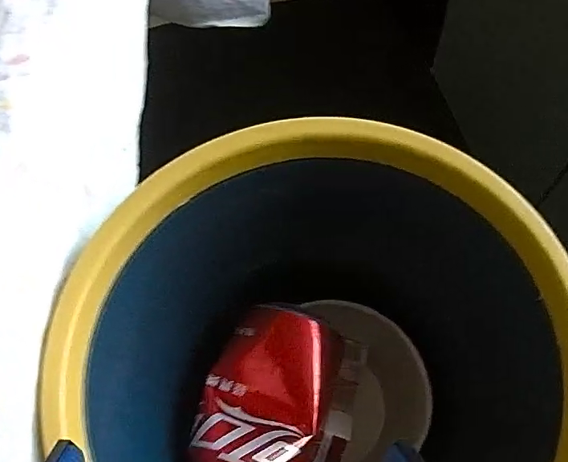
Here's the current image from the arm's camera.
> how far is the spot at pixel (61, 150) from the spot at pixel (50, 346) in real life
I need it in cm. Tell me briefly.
Approximately 8.2 centimeters.
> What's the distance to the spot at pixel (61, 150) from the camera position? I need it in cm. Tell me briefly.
Estimated at 19.1 centimeters.
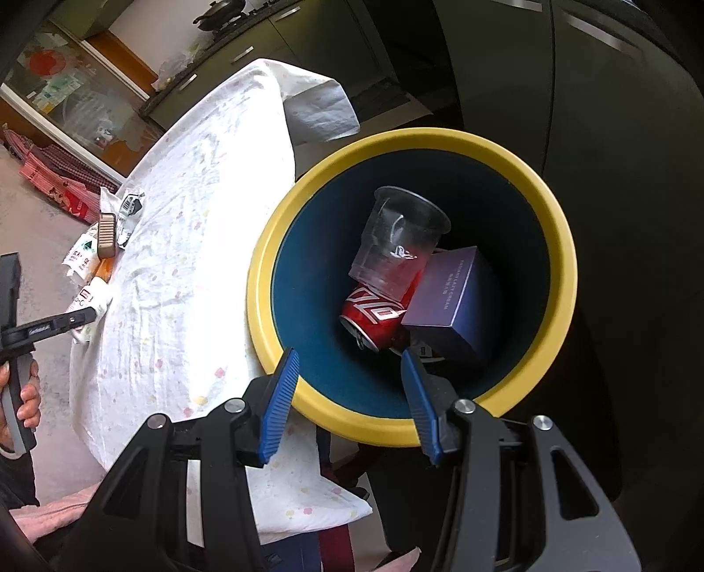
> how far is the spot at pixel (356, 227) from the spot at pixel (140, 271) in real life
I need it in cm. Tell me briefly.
Approximately 24.2 centimeters.
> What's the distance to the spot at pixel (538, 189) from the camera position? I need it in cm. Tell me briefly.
Estimated at 13.5 centimeters.
